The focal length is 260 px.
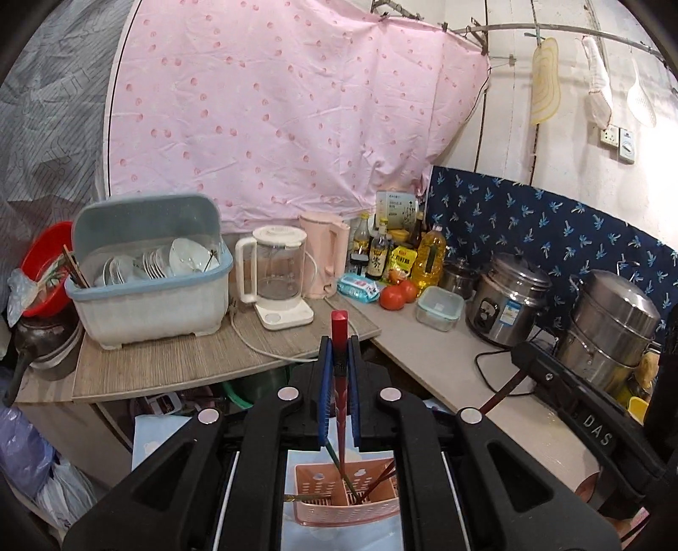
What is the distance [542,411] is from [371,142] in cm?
106.1

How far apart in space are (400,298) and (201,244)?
62.5 cm

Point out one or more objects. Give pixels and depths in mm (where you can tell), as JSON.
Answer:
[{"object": "pink holder", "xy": [345, 494], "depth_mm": 240}, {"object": "glossy red chopstick", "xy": [339, 335]}]

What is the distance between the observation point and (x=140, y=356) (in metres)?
0.433

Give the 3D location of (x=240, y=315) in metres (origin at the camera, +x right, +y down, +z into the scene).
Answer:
(-0.263, 0.106, 0.649)

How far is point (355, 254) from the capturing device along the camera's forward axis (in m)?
1.021

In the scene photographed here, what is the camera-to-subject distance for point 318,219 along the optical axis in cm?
71.6

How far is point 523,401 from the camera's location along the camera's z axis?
0.495 metres

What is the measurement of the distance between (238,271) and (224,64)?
0.575 meters

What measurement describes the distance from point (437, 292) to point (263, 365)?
24.82 inches

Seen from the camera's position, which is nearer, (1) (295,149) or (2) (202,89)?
(2) (202,89)

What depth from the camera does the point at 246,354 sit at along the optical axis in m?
0.531

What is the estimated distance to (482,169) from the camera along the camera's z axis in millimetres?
997

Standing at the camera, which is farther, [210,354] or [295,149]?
[295,149]

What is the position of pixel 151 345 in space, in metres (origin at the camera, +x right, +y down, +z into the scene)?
(-0.438, 0.162, 0.475)

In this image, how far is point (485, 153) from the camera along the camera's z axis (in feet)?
3.167

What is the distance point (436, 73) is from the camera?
30.57 inches

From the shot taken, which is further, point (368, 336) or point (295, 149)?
point (295, 149)
